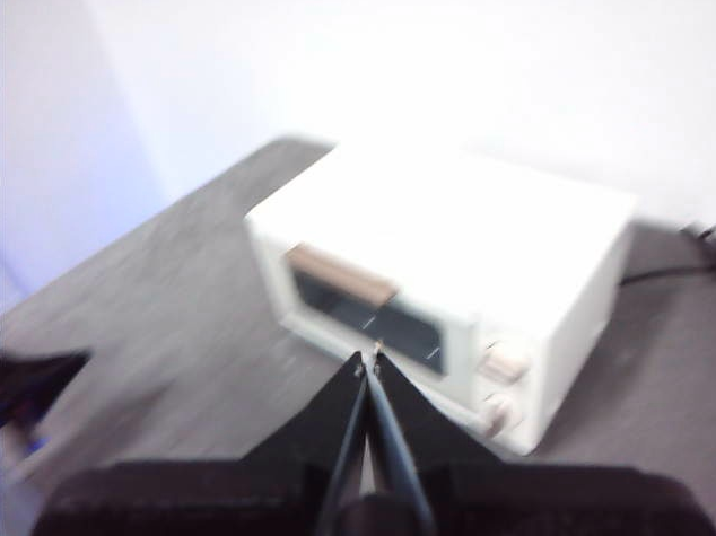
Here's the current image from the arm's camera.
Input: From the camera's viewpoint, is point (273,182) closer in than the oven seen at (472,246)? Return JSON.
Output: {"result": false}
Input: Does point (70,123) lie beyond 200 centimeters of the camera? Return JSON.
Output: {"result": false}
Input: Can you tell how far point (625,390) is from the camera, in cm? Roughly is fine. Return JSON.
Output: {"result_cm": 56}
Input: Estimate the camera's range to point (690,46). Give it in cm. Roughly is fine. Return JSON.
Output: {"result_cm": 60}
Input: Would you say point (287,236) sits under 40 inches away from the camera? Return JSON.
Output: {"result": true}
